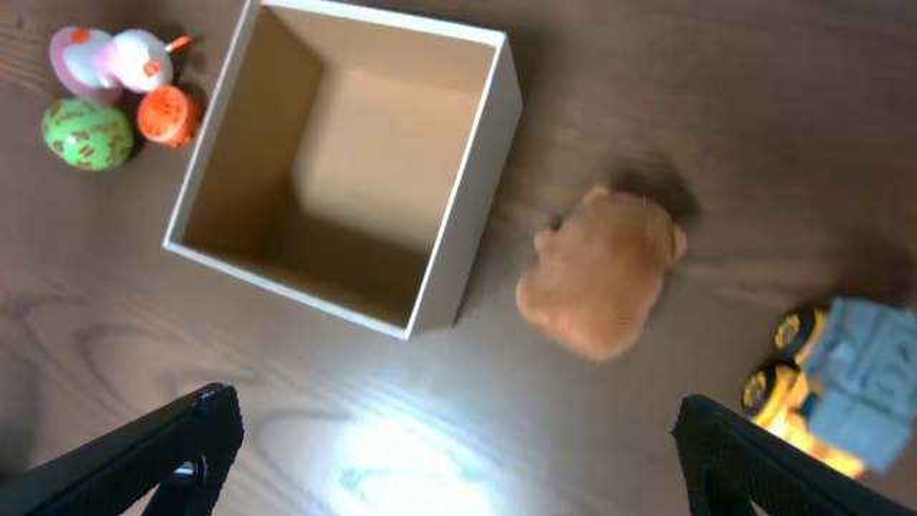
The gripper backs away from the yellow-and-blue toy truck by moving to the left.
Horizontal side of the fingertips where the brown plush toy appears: right
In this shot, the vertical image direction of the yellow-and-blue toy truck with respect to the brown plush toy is down.
